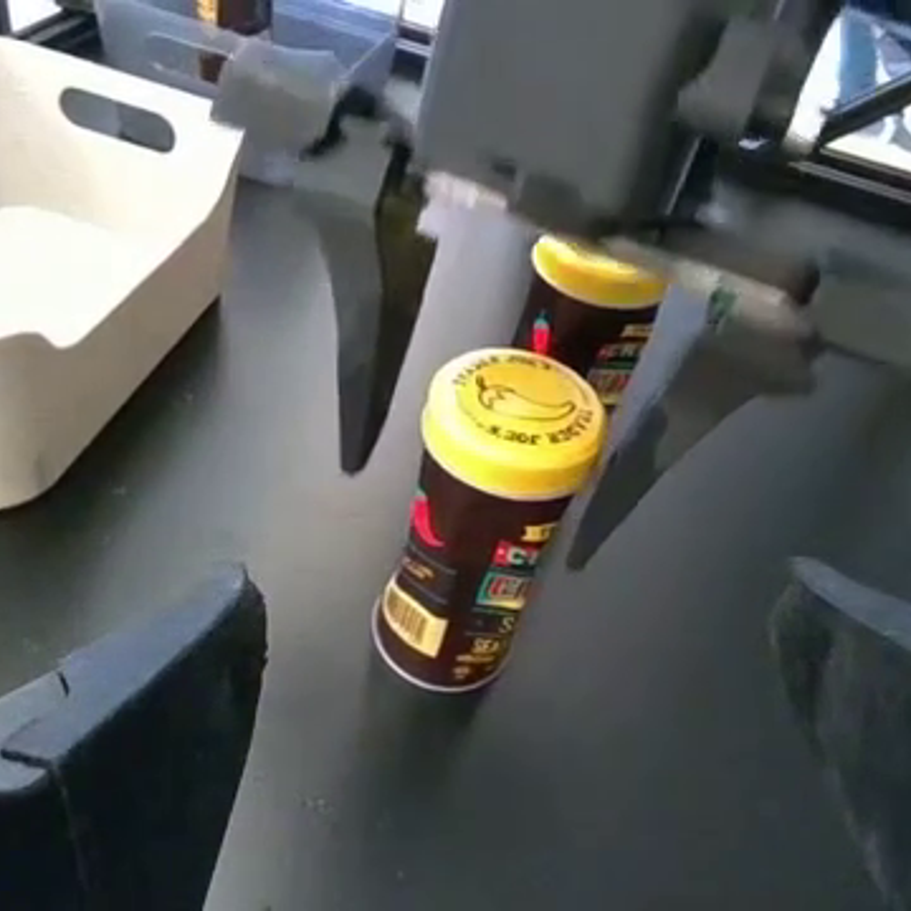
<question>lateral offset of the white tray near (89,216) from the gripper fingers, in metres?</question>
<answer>0.19 m left.</answer>
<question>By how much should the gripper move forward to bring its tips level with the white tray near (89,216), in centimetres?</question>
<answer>Close to 33 cm.</answer>
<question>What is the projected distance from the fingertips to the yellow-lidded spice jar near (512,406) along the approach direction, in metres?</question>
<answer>About 0.10 m, forward only.</answer>
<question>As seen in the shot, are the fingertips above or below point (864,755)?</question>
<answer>In the shot, the fingertips are above point (864,755).</answer>
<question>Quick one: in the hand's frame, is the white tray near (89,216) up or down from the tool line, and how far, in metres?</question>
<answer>Go 0.03 m up.</answer>
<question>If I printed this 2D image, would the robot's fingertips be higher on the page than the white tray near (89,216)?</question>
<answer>No.</answer>
